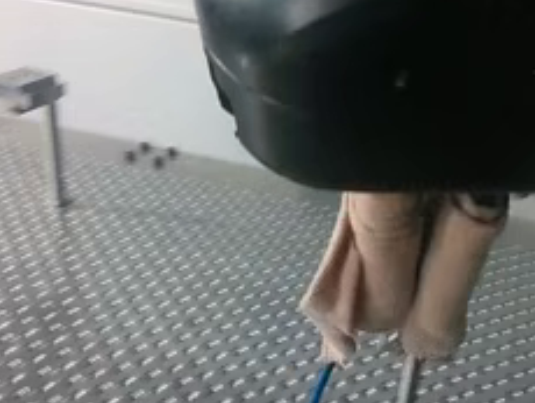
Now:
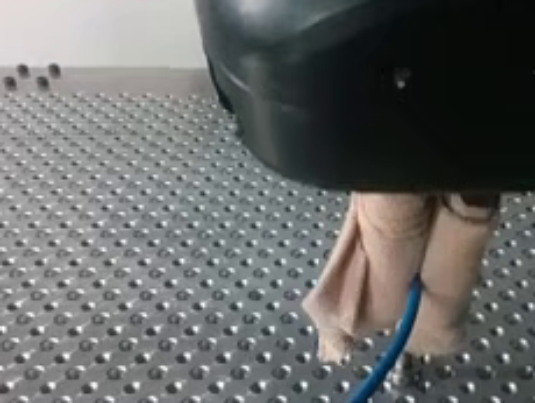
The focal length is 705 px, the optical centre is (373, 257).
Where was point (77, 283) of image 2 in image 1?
[143, 338]
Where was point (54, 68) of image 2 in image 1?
[172, 151]
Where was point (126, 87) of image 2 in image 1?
[230, 180]
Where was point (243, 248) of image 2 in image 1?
[287, 336]
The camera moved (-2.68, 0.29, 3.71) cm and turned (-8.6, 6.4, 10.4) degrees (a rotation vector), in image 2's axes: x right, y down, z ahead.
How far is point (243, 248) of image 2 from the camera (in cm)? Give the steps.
Match in image 1: (287, 336)
Lens distortion: small
Without the rotation = (287, 336) rotated by (8.6, -6.4, -10.4) degrees = (213, 252)
Parallax in x = 213 - 243 = -30 px
Pixels from centre = 213 - 373 = -160 px
Depth = (focal length × move right - pixels from centre × move ahead) / parallax = (705 × (-2.68) - (-160) × 3.71) / (-30) = (-1889.4 - (-593.6)) / (-30) = -1295.8 / (-30) = 43.2 cm
